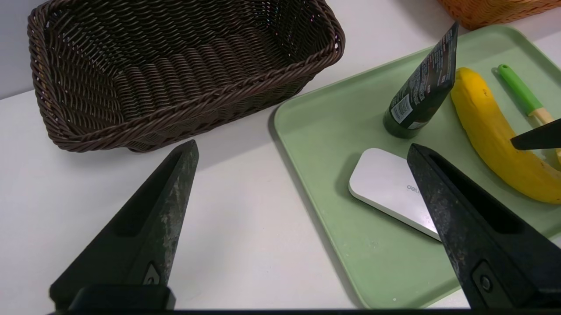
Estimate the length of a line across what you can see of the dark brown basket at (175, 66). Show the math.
Real span ≈ 27.9 cm
Edges: (32, 76), (314, 76)
Span in the image = 314 − 32 = 282 px
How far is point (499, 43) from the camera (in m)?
0.406
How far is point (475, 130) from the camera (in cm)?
32.5
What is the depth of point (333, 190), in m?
0.322
